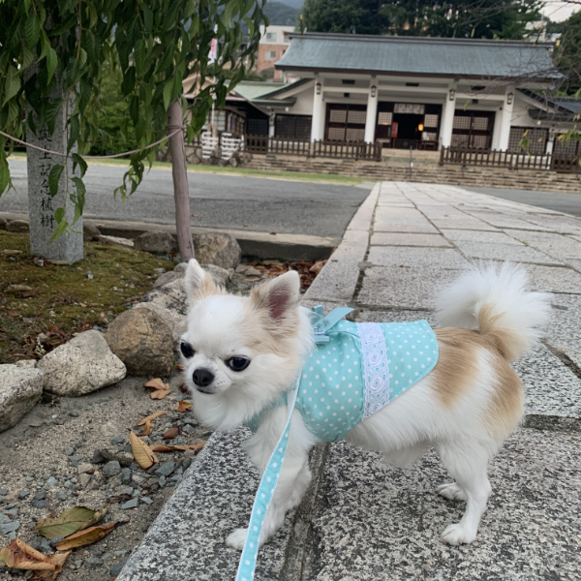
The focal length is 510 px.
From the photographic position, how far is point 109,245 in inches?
171

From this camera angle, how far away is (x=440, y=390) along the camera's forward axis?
1308 mm

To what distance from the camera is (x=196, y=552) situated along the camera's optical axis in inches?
48.1

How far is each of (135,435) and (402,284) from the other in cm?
213

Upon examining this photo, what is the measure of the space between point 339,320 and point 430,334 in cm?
25

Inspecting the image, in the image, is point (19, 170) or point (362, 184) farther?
point (362, 184)

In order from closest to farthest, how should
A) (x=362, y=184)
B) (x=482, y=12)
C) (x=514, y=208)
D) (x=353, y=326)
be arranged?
(x=353, y=326) < (x=482, y=12) < (x=514, y=208) < (x=362, y=184)

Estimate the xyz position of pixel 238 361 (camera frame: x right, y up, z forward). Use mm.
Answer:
(-124, -171, 1214)

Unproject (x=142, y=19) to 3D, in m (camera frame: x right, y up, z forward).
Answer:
(-0.66, 1.21, 2.26)

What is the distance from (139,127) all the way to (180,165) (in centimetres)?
106

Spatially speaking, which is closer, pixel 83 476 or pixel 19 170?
pixel 83 476

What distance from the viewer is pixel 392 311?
2.91 m

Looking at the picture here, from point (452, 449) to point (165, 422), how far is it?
1377 mm

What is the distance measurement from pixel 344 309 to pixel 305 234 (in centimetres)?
437

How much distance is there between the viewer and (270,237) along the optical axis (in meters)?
5.09

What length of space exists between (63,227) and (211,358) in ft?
5.32

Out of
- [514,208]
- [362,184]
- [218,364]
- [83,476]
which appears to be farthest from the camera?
[362,184]

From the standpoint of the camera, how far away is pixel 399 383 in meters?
1.31

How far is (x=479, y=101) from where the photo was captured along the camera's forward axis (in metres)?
30.7

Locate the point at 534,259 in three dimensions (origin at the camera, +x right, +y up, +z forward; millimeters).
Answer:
(2231, 288, 4629)

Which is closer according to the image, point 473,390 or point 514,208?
point 473,390

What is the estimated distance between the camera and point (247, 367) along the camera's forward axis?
1224 mm

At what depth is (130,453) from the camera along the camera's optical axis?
2.00m
